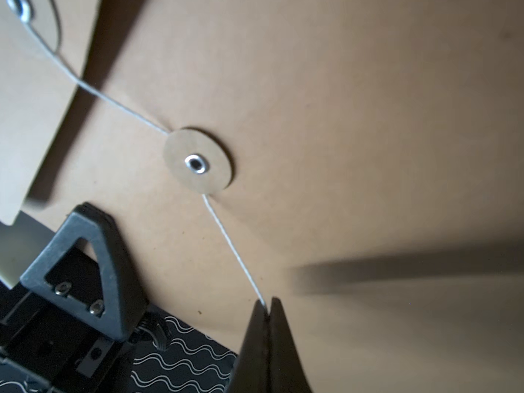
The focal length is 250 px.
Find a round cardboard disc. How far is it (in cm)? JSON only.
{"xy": [196, 159], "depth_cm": 7.4}
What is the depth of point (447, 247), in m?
0.074
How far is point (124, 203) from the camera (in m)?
0.102
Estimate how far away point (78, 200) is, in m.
0.110
